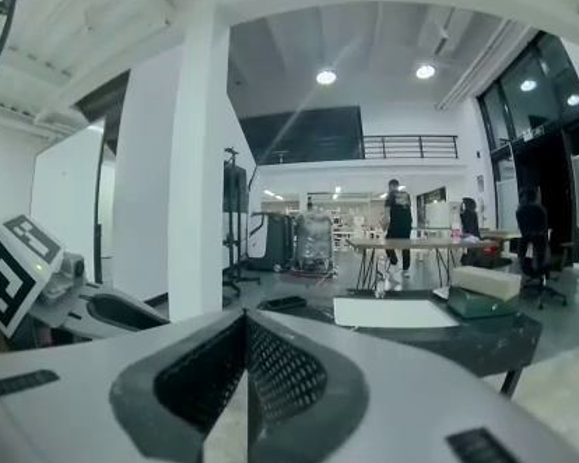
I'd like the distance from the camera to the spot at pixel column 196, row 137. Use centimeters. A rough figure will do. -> 96 centimeters.
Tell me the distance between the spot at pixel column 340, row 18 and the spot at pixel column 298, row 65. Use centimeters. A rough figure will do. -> 161 centimeters.
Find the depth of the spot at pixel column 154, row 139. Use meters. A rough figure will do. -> 1.40 meters.
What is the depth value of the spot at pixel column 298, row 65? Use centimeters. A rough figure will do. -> 452 centimeters.
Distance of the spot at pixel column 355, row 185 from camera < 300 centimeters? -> No.
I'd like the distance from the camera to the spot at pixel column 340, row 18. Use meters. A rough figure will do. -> 3.21 meters.
